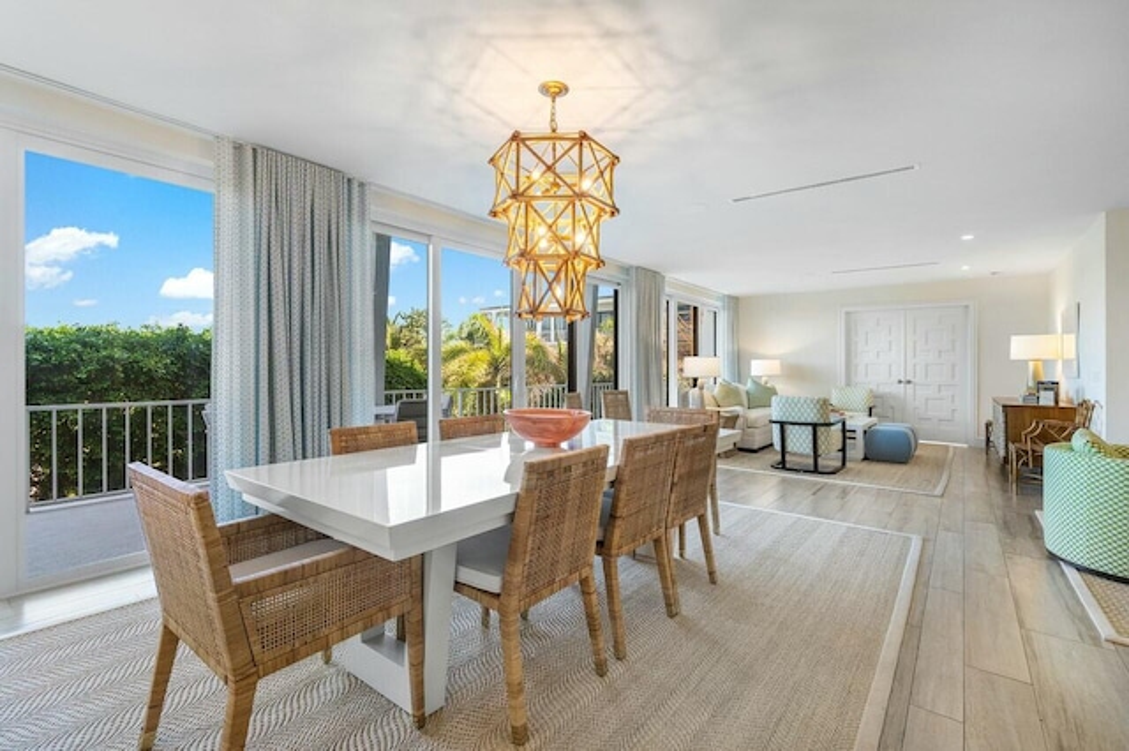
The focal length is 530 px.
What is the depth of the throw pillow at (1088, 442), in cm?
290.4
